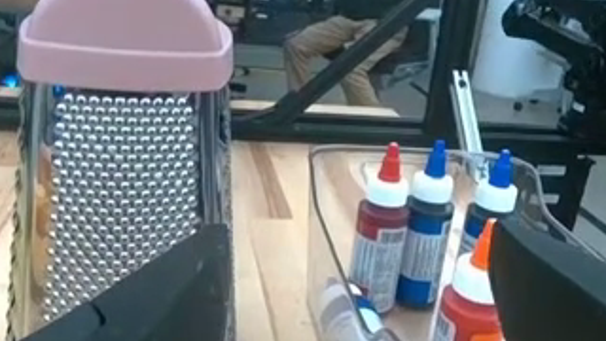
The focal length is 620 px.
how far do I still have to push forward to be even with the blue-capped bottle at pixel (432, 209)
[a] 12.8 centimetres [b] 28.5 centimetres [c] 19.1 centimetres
b
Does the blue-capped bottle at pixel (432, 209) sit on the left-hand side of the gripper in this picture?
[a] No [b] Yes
a
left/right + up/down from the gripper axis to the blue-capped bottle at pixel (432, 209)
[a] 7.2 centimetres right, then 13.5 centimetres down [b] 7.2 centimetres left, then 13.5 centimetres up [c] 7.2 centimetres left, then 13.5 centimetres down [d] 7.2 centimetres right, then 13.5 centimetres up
a
